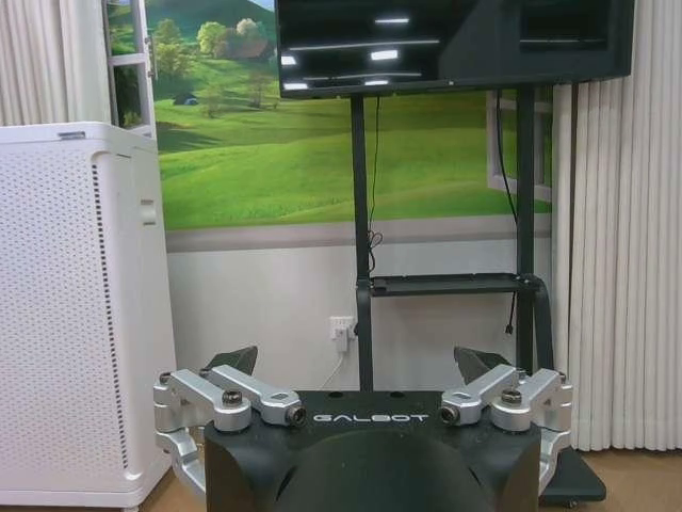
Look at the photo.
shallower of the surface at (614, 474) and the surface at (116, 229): surface at (116, 229)
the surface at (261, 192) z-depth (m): 1.50
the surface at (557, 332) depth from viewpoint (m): 1.32
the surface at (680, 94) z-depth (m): 1.19
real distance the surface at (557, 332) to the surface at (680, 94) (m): 0.78
